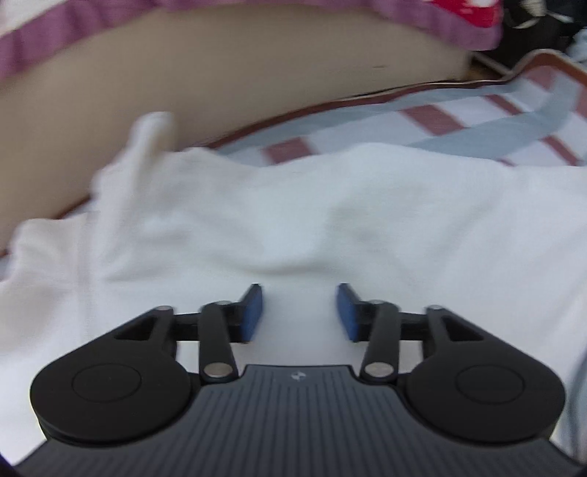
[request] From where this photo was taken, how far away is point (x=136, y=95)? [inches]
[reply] The depth of point (x=136, y=95) is 7.9 inches.
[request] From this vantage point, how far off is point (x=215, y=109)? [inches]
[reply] The distance between the lens and point (x=215, y=109) is 10.0 inches.
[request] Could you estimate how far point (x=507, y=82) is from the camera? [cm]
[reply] Seen from the camera, point (x=507, y=82) lies at a depth of 37.9 centimeters.
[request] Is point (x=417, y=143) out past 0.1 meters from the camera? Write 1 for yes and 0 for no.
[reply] 1
